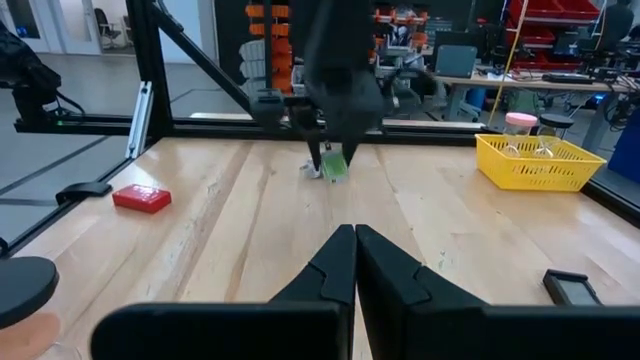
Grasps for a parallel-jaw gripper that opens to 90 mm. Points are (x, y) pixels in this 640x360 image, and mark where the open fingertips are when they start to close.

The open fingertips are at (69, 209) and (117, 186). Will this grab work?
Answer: No

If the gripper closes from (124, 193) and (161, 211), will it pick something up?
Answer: Yes

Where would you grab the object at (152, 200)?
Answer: [[110, 198], [174, 204]]

